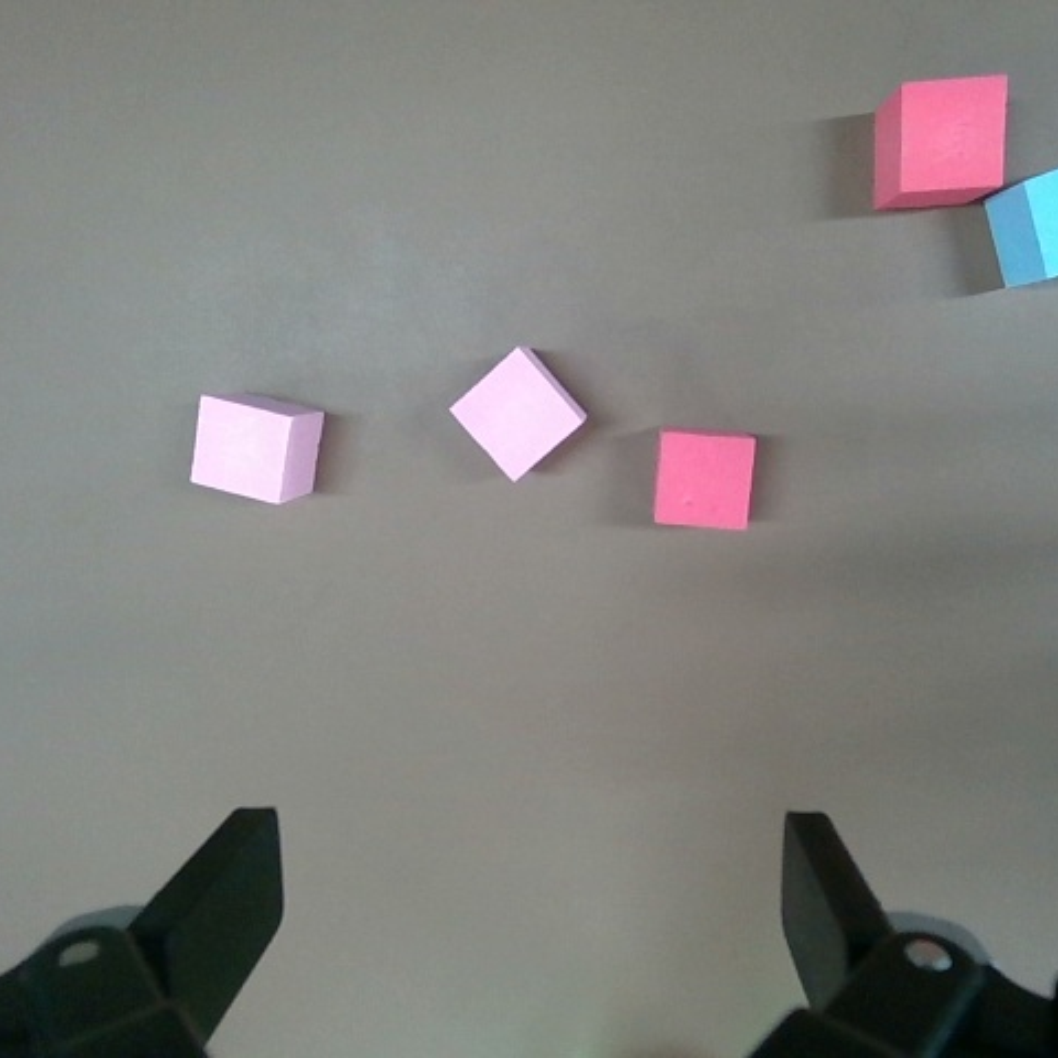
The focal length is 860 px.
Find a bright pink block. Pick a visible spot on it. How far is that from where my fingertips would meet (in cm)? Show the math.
Where the fingertips would meet: at (530, 861), depth ~ 16.4 cm
Bright pink block: at (702, 468), depth ~ 54.9 cm
Forward = object depth - fingertip depth = 54.9 - 16.4 = 38.5 cm
Right of the fingertips ~ 8.6 cm
Down from the fingertips ~ -10.7 cm
Distance = sqrt(forward**2 + right**2 + down**2) = sqrt(38.5**2 + 8.6**2 + (-10.7)**2) = 40.9 cm
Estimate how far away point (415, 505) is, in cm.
62.8
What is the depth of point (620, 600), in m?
0.632
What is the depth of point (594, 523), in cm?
62.2
